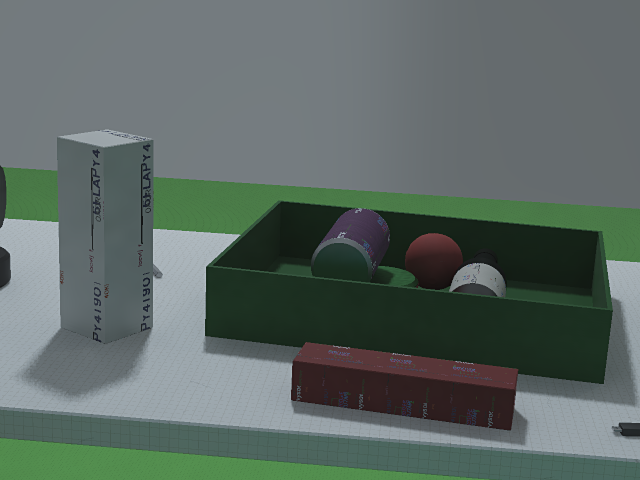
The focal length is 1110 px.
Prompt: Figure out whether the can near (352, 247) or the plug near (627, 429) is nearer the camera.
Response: the plug

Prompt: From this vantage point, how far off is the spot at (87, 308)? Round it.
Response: roughly 111cm

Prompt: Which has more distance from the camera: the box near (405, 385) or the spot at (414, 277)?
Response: the spot at (414, 277)

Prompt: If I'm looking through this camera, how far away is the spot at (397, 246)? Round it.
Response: roughly 138cm

